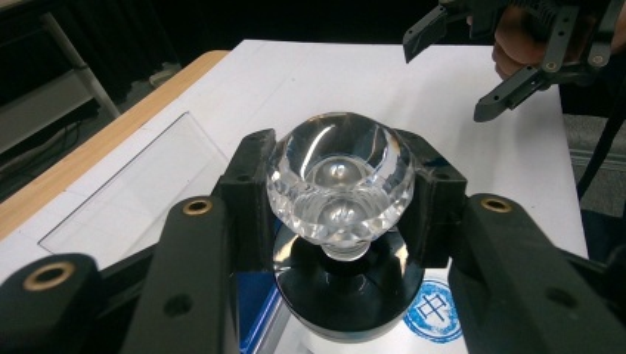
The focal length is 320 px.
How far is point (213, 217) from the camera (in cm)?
7.5
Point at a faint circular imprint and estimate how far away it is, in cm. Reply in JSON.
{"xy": [431, 317], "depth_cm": 21.0}
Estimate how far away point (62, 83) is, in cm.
147.7
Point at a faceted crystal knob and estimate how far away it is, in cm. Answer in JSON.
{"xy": [341, 161], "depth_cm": 9.6}
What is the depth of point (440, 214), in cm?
8.6
